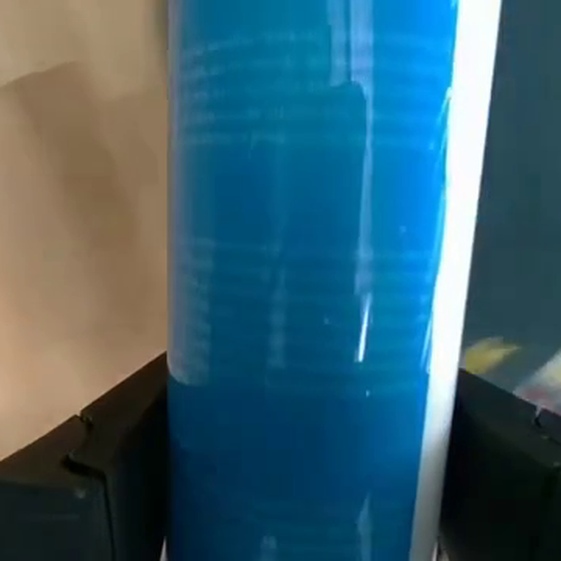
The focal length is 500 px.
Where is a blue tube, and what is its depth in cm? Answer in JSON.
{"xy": [309, 78], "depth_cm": 5.9}
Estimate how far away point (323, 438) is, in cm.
6.5
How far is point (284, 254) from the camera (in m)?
0.063
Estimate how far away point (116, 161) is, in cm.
25.3
